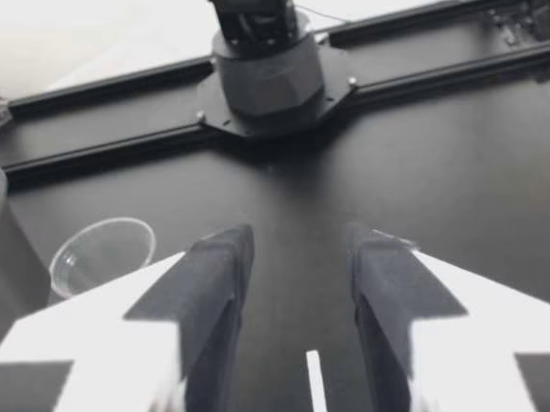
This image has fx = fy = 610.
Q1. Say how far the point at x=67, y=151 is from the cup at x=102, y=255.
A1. 23.7 centimeters.

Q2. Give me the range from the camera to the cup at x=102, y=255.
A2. 56.7 centimeters.

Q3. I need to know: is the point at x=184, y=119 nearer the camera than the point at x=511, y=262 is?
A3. Nope.

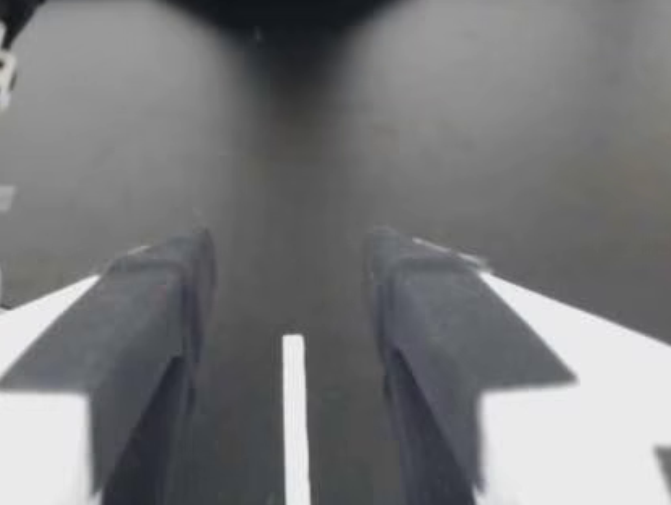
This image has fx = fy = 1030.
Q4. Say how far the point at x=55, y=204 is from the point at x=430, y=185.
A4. 20.0 centimeters.

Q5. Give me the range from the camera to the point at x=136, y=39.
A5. 64.3 centimeters.

